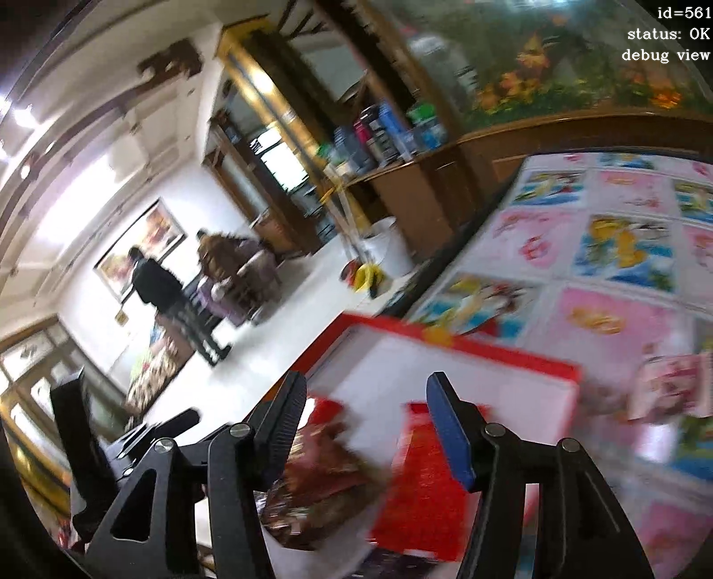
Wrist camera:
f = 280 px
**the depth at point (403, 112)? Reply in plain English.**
Depth: 121.7 cm.

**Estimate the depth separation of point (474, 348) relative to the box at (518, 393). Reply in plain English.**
It's 3.5 cm farther away.

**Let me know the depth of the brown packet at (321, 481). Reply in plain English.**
I'd say 15.4 cm.

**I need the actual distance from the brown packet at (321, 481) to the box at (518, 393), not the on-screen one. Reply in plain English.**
approx 15.1 cm

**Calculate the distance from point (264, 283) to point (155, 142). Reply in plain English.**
I'd say 282.2 cm.

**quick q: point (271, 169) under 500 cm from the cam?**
yes

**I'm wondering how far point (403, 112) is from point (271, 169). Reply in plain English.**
I get 269.4 cm.

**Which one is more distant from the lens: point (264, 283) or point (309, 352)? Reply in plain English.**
Point (264, 283) lies farther out.

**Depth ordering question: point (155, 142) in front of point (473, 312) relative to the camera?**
no

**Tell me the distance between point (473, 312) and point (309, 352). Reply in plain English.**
Approximately 18.4 cm.

